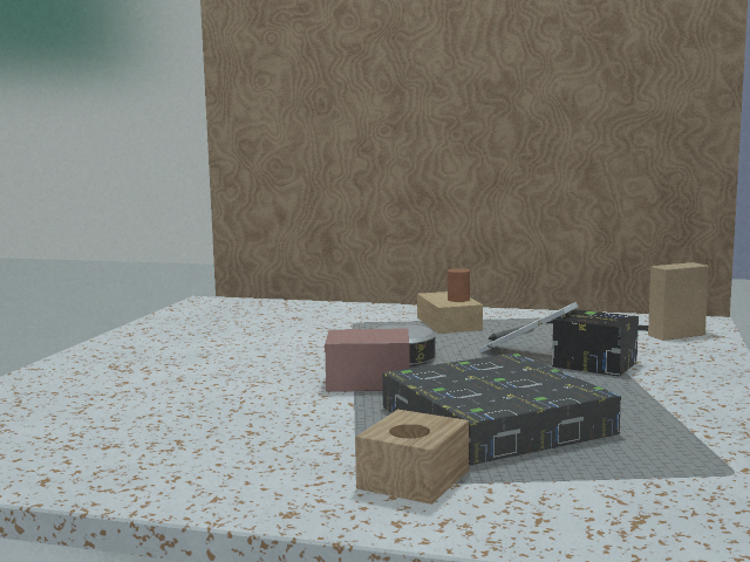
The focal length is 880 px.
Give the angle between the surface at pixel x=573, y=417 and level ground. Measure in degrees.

90 deg

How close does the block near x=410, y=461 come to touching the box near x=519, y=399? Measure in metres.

0.01 metres

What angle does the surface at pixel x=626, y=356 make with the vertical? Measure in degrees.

0 deg

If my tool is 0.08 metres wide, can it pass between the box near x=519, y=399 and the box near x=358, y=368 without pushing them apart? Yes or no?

no

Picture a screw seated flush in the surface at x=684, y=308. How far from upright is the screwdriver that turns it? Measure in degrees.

90 deg

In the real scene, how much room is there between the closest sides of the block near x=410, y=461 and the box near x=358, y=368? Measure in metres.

0.19 metres

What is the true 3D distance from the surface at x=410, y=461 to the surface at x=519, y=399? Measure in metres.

0.17 metres

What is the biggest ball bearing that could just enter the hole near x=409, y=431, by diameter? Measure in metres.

0.03 metres

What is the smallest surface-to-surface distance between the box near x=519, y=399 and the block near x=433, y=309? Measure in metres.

0.26 metres

